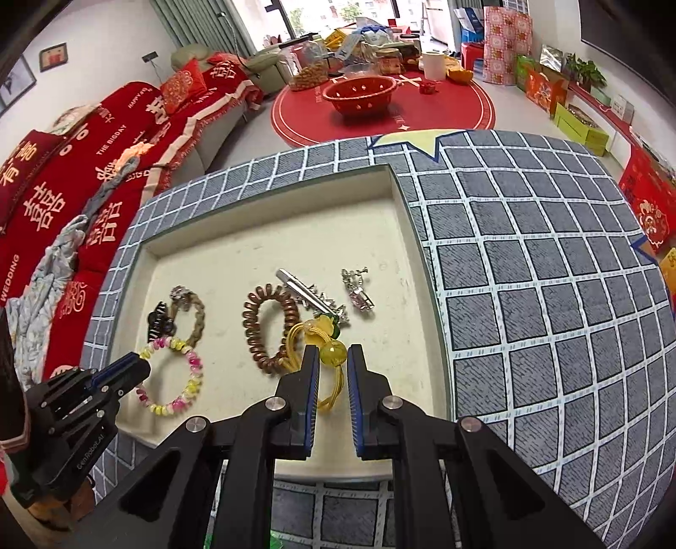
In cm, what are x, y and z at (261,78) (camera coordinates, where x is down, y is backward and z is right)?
(-177.1, -159.4, -58.3)

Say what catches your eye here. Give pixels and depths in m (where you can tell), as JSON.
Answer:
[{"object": "yellow elastic", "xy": [325, 351], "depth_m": 0.126}, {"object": "brown coil tie", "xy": [271, 325]}]

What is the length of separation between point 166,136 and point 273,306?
142.2 centimetres

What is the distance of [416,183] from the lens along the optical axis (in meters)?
0.220

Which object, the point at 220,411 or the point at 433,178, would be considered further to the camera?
the point at 433,178

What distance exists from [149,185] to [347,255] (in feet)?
3.477

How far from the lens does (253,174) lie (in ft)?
0.999

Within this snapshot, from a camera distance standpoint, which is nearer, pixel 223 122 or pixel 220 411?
pixel 220 411

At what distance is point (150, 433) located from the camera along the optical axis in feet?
0.554

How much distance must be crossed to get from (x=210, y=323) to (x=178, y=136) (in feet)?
4.266

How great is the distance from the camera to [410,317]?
0.165 metres

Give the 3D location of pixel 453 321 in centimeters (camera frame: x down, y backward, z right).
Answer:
(2.1, -15.6, 8.0)

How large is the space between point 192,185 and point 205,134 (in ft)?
3.873

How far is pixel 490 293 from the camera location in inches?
6.18

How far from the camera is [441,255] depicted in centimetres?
18.1

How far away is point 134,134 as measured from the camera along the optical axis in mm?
1123

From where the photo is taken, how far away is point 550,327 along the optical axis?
0.432 feet

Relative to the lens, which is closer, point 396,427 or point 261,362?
point 396,427
